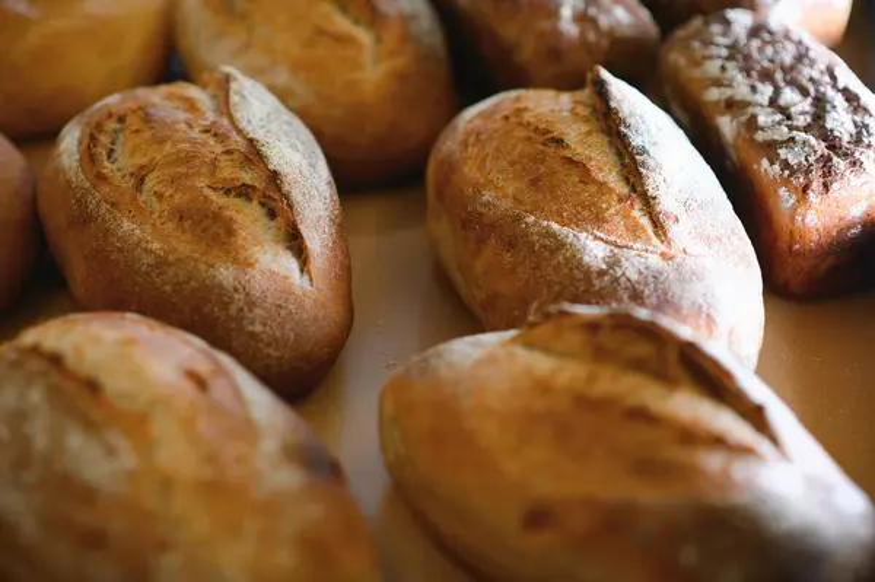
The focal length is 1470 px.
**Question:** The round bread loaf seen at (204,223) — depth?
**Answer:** ~79.0 cm

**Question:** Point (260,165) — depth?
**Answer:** ~82.6 cm

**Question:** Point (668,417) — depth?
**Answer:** ~66.5 cm

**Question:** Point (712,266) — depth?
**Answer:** ~78.1 cm

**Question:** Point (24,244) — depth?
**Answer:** ~86.3 cm

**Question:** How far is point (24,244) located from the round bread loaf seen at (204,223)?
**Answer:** ~13.9 cm

